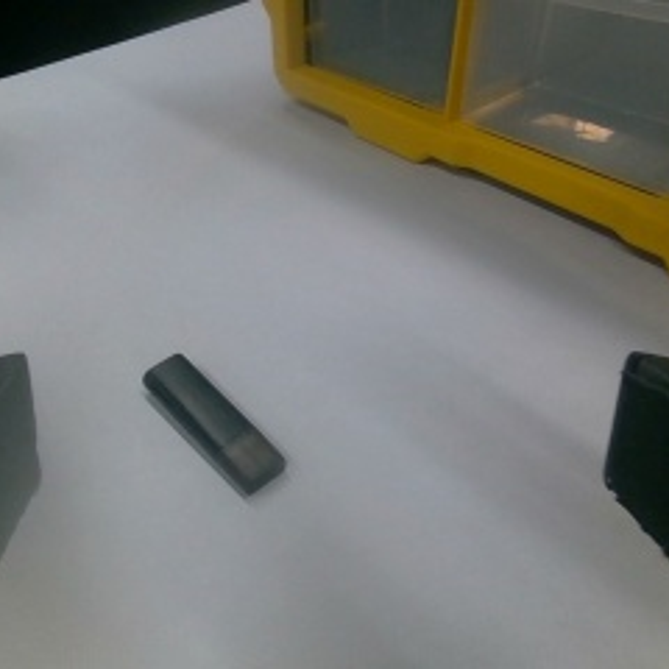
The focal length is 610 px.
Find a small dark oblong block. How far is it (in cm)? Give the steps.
Location: (232, 444)
Edge pixels: (193, 443), (232, 404)
Span in the image = √((232 − 193)² + (443 − 404)²) = 55 px
Physical span ≈ 1.9 cm
Distance = focal length × physical span ÷ span in the image = 610 × 1.9 ÷ 55 = 21.1 cm
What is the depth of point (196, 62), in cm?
47.4
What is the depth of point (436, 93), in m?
0.314
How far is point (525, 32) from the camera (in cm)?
26.2
